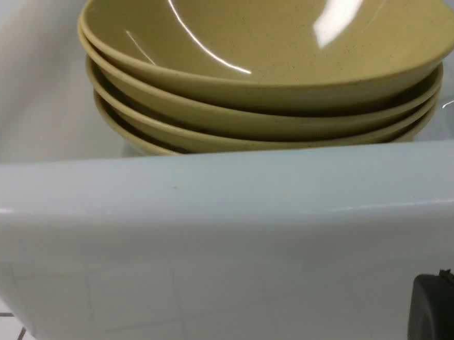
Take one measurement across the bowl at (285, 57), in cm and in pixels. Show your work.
True size: about 16.2 cm
Edges: (107, 57), (443, 57)
Size in pixels = 443 - 107 = 336 px
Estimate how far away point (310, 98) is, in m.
0.204
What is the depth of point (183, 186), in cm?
13.1
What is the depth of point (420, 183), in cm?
13.4
